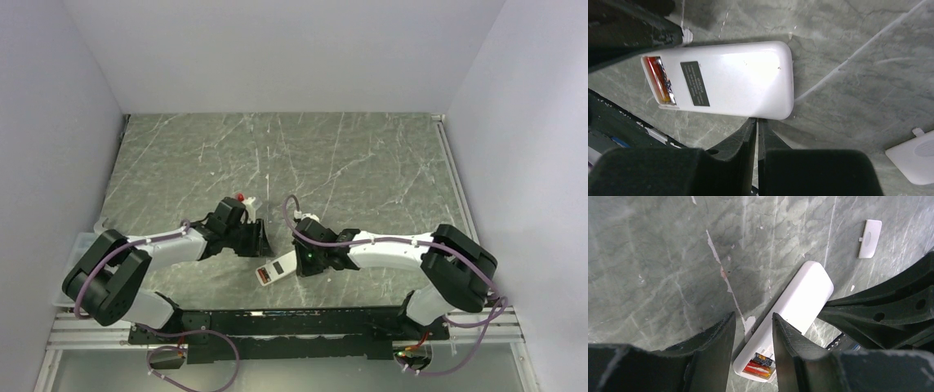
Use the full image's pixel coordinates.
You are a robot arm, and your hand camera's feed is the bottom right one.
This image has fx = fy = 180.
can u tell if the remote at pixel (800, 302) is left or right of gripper right
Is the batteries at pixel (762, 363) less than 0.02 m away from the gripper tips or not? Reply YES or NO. NO
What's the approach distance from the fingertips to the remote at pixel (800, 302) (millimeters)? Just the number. 22
